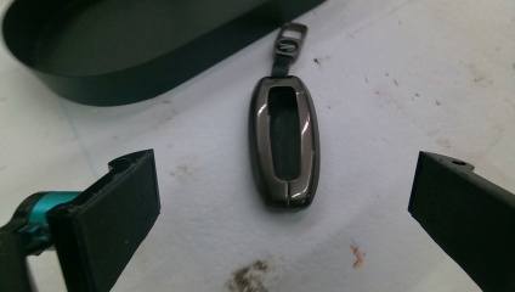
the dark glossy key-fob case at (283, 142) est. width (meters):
0.04
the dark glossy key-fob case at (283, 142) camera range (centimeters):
15
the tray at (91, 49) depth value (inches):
8
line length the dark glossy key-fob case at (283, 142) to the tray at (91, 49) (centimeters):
18
